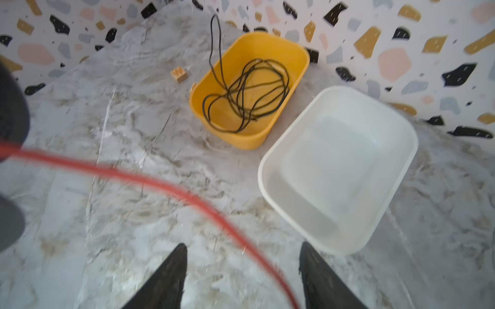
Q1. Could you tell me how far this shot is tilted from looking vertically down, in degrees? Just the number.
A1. 25

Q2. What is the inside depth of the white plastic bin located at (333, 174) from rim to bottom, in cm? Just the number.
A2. 6

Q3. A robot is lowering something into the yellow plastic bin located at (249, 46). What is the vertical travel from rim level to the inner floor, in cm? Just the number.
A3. 6

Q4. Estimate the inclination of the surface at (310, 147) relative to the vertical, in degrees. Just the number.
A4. 88

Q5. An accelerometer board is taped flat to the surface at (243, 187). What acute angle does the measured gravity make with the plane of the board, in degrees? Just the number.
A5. 90

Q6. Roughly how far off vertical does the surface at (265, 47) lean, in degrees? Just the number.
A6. 4

